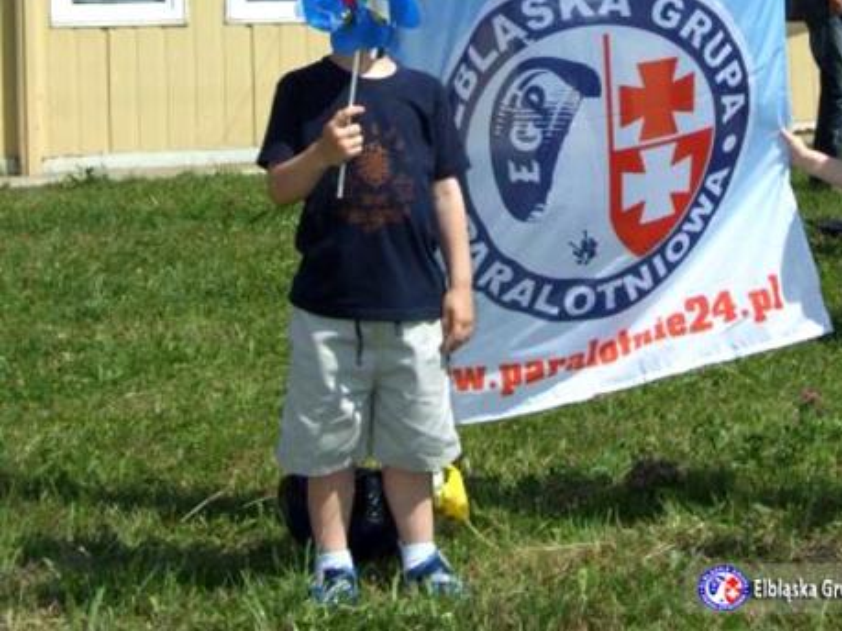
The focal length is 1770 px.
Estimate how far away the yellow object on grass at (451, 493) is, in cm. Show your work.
Endpoints: (452, 464), (452, 520)
Actual span: about 13.5 cm
Apparent span = 520 - 464 = 56 px
Depth = focal length * actual span / apparent span = 1770 * 13.5 / 56 = 426.7 cm
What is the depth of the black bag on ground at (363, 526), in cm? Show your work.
Endpoints: (281, 515), (391, 515)
Actual span: about 25.6 cm
Apparent span = 391 - 281 = 110 px
Depth = focal length * actual span / apparent span = 1770 * 25.6 / 110 = 411.9 cm
